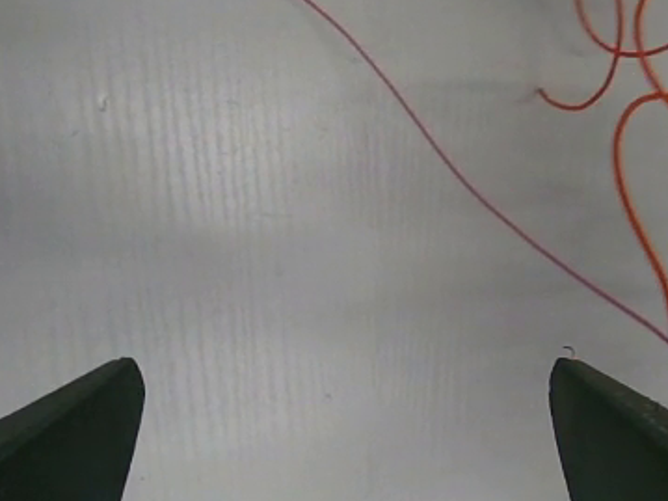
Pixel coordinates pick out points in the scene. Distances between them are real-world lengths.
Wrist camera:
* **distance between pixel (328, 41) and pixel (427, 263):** 88 millimeters.
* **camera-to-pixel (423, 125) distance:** 266 millimeters.
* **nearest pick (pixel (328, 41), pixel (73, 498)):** Pixel (73, 498).
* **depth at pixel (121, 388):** 136 millimeters.
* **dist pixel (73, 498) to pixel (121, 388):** 27 millimeters.
